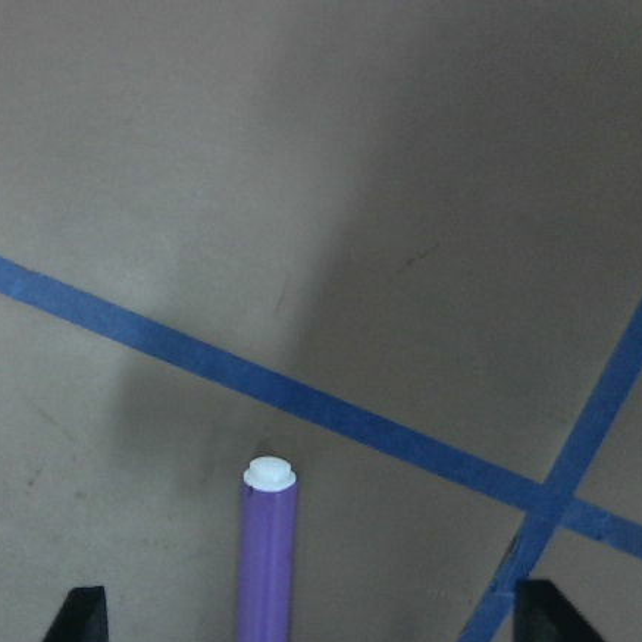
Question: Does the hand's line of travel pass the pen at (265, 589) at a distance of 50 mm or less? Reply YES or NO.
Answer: YES

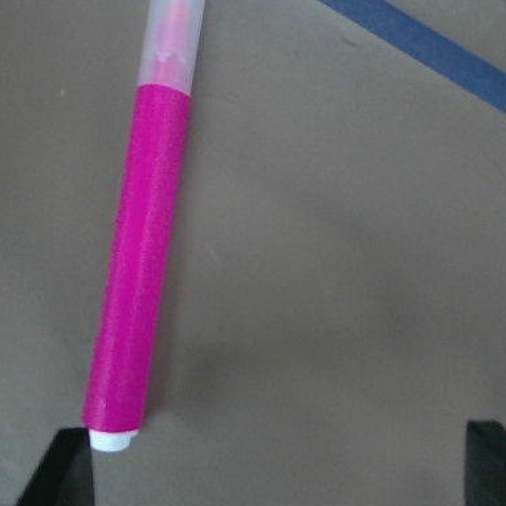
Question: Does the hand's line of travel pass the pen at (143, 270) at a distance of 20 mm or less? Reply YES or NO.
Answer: NO

